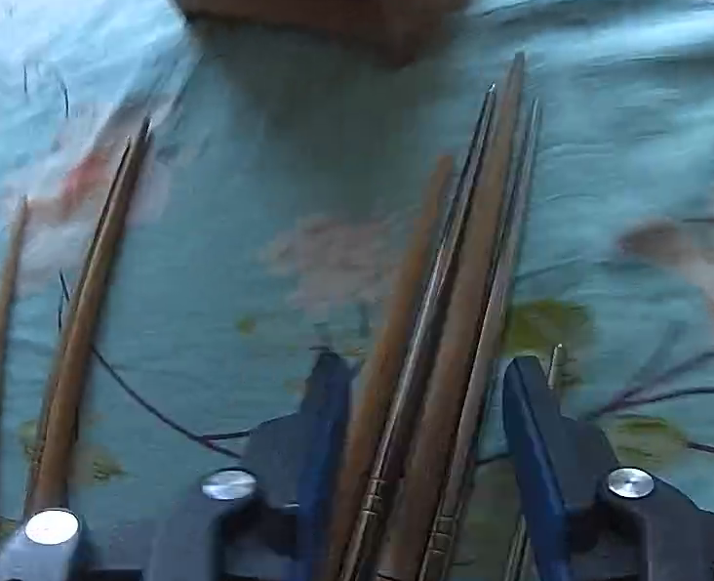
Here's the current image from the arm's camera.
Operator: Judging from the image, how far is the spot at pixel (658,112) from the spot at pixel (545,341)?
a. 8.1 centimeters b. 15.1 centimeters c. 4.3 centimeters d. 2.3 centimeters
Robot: a.
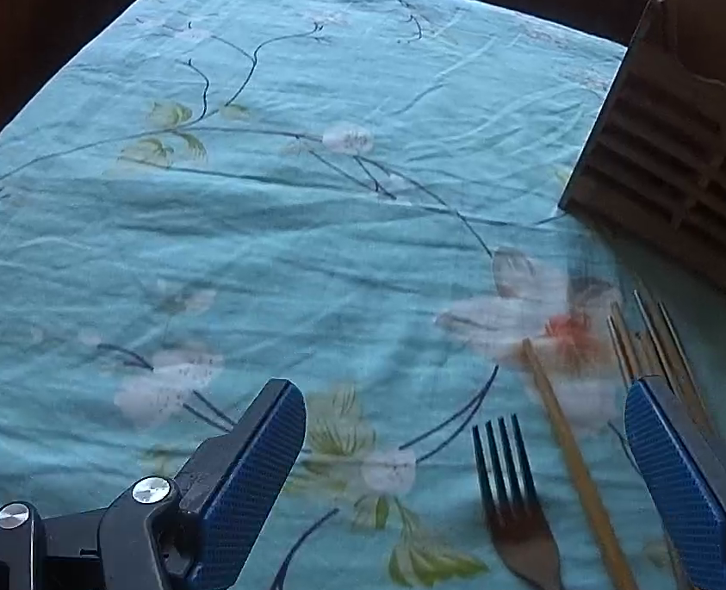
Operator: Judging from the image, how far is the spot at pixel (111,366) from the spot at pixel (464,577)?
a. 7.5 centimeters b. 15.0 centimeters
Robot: b.
